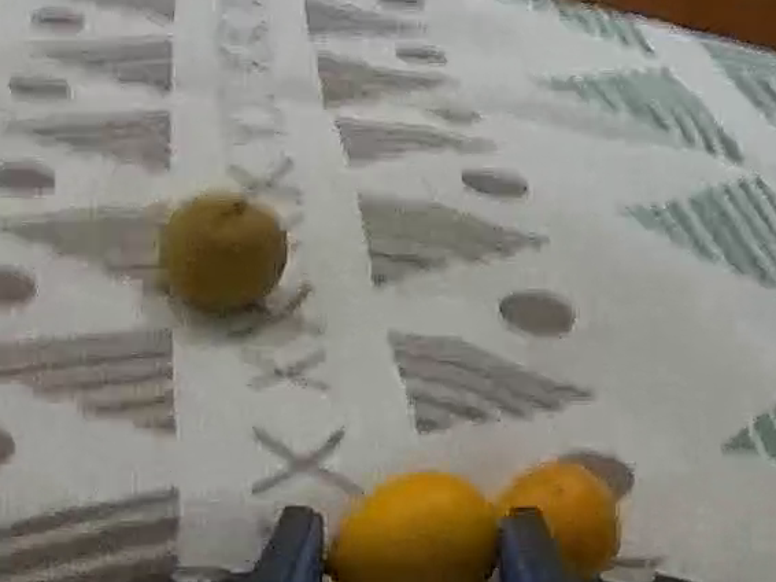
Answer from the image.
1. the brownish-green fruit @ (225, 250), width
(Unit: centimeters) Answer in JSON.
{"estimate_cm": 2.7}
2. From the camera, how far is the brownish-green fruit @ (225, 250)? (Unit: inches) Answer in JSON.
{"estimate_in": 8.3}
